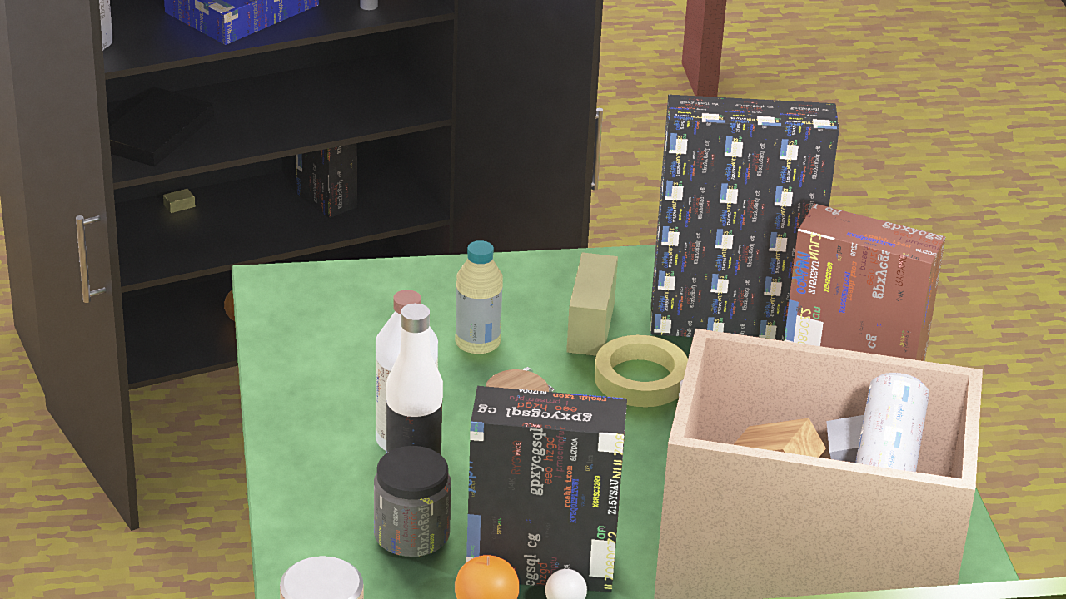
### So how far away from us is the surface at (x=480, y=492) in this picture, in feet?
I'd estimate 8 ft.

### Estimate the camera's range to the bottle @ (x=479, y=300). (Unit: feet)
9 ft from the camera.

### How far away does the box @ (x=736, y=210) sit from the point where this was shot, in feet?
9 ft from the camera.

